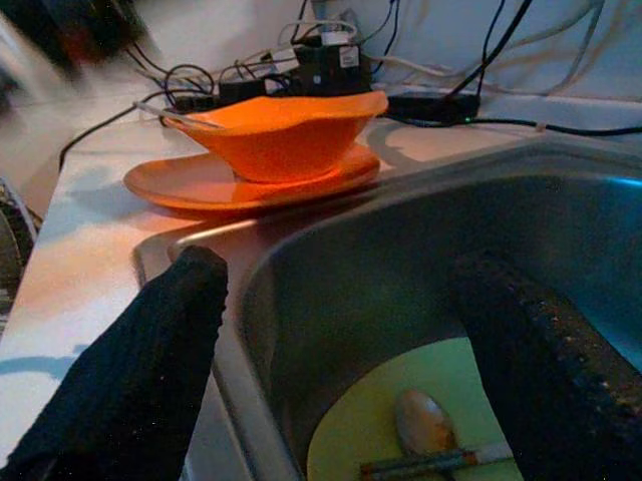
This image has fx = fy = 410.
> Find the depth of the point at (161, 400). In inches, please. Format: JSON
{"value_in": 2.5}
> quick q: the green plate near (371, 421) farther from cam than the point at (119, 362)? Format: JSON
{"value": true}
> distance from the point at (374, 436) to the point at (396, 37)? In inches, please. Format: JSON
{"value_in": 24.0}
